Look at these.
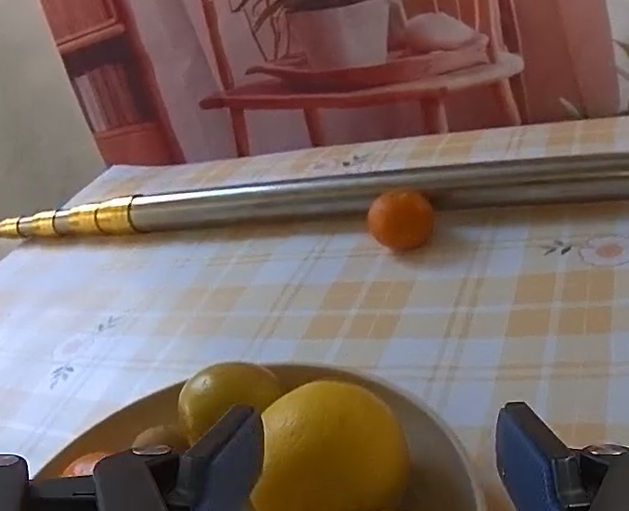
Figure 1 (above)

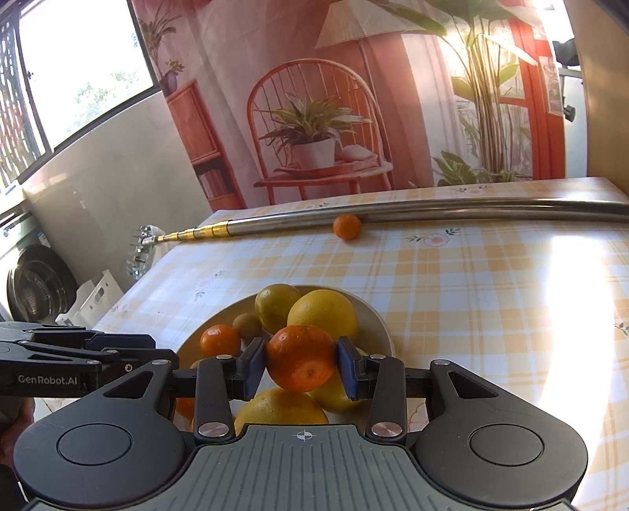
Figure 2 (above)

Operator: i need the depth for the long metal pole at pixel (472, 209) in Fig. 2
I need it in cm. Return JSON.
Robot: {"value_cm": 32.8}
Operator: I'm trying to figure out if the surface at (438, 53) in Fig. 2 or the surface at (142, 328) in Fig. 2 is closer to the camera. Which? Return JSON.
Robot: {"value": "surface at (142, 328) in Fig. 2"}
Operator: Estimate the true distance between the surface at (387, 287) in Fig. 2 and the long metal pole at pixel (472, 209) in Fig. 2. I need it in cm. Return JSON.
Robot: {"value_cm": 16.8}
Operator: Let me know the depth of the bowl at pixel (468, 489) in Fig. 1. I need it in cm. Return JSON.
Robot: {"value_cm": 20.8}
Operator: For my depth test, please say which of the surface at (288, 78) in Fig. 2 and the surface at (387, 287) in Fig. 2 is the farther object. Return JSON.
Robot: {"value": "surface at (288, 78) in Fig. 2"}
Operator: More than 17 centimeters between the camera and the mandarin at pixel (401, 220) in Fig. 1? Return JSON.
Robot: {"value": true}
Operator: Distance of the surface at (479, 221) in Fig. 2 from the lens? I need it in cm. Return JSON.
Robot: {"value_cm": 33.2}
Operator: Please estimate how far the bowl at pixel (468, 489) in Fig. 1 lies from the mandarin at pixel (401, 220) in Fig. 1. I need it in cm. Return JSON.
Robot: {"value_cm": 20.6}
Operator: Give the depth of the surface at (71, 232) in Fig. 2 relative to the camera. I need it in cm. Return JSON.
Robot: {"value_cm": 117.3}
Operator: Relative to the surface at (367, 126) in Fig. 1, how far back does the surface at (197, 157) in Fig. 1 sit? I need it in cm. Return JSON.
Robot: {"value_cm": 15.5}
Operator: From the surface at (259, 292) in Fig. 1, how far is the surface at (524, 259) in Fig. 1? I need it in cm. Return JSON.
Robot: {"value_cm": 15.5}
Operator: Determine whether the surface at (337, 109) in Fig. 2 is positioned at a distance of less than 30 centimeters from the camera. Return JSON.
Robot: {"value": false}
